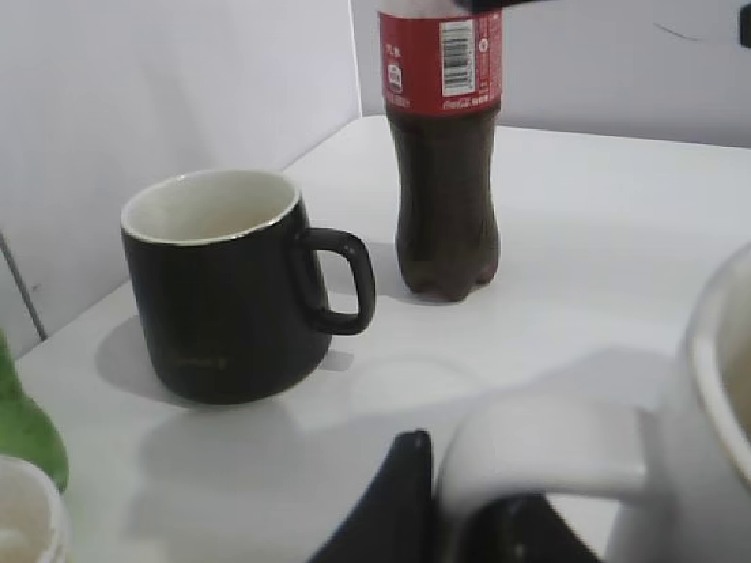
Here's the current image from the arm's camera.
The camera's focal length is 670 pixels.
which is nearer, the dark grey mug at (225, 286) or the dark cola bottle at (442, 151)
dark grey mug
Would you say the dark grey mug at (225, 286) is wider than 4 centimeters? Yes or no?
Yes.
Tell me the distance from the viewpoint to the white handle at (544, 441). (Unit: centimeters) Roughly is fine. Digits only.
9
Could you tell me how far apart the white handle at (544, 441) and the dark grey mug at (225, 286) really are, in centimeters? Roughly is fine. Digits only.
23
